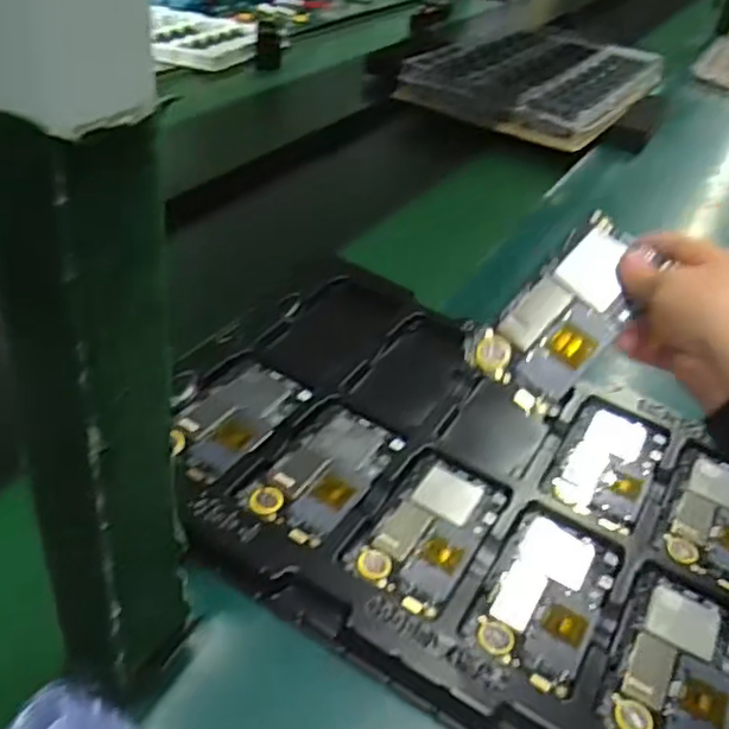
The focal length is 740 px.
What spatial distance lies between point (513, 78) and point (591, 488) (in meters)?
0.830

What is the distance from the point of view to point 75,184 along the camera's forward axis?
205 millimetres

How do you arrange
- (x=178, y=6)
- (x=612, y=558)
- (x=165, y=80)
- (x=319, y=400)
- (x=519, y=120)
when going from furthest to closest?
(x=178, y=6) > (x=165, y=80) > (x=519, y=120) > (x=319, y=400) > (x=612, y=558)

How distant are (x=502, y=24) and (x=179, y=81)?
3.719ft

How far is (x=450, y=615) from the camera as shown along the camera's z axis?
17.19 inches

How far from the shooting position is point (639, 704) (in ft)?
1.354

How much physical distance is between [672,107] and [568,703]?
4.158ft

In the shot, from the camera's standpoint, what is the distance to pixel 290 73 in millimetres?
1318

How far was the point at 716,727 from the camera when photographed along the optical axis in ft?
1.327

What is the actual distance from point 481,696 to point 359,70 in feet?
3.719

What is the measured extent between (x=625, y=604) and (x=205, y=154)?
41.34 inches

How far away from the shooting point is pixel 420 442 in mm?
548

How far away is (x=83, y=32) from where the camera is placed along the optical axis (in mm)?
196

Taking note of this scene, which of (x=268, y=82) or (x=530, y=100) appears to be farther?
(x=268, y=82)

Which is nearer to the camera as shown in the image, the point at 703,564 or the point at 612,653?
the point at 612,653

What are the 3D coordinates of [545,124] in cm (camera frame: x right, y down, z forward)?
(25.5, -33.8, 103.5)

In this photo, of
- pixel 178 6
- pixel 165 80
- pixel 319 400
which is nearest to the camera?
pixel 319 400

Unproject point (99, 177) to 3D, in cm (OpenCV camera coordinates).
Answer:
(-7.5, -5.3, 20.9)

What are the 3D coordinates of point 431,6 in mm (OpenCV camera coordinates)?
(156, -832, 1711)

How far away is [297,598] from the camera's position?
0.438 m

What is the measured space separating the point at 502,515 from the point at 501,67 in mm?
920

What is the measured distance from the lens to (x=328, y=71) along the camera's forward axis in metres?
1.298

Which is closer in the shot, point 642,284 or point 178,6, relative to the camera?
point 642,284
